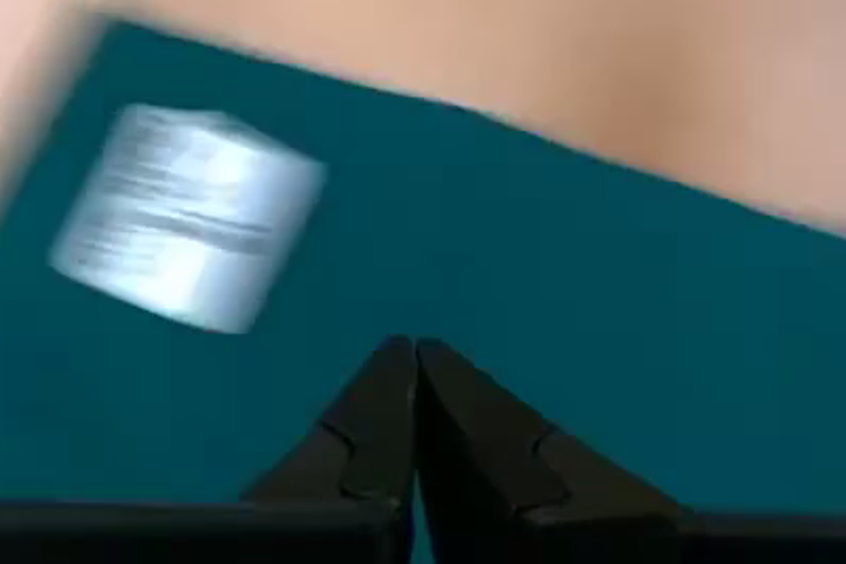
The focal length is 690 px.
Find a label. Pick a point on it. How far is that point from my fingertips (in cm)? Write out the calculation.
Where the fingertips would meet: pixel (409, 368), depth ≈ 11.0 cm
Label: pixel (182, 218), depth ≈ 17.8 cm
Ahead = object depth − fingertip depth = 17.8 − 11.0 = 6.8 cm
Right of the fingertips ≈ -5.3 cm
Down from the fingertips ≈ -2.7 cm
Distance = √(ahead² + right² + down²) = √(6.8² + (-5.3)² + (-2.7)²) = 9.0 cm
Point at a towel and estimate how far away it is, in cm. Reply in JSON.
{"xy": [614, 326], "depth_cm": 17.8}
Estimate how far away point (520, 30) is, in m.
0.207
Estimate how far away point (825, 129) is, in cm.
20.4
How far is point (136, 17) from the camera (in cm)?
19.7
